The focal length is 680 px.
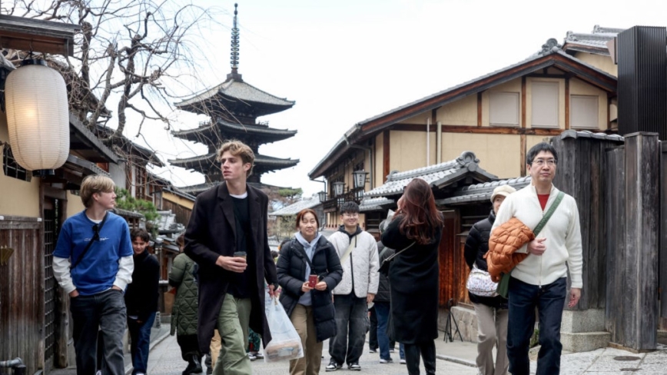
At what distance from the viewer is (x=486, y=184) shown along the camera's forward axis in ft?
40.2

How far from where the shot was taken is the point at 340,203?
29.1 metres

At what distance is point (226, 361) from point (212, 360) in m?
3.44

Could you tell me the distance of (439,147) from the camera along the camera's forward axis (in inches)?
852

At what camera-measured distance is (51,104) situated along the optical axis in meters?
5.92

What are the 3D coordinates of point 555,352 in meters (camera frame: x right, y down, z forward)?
(1.61, 1.20, 4.92)

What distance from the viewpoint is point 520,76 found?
21938mm

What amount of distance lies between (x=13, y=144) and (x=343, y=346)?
435 centimetres

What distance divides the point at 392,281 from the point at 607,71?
2005 cm

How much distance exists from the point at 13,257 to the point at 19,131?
5.56 ft

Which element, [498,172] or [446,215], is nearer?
[446,215]

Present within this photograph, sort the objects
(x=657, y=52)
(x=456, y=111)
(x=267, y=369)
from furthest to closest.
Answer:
(x=456, y=111) → (x=657, y=52) → (x=267, y=369)

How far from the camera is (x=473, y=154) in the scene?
13.1m

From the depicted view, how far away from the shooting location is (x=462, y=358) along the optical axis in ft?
32.0

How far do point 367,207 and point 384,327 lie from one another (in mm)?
10850

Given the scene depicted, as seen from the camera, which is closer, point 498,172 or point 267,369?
point 267,369

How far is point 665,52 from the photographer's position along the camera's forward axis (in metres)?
12.9

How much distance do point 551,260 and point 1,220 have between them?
15.9 feet

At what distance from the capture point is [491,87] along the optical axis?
864 inches

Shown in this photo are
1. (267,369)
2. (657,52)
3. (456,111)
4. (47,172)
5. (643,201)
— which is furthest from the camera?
(456,111)

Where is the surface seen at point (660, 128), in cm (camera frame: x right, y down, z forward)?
(651, -117, 1348)

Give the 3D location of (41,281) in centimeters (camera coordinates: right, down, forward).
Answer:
(-343, 111, 795)
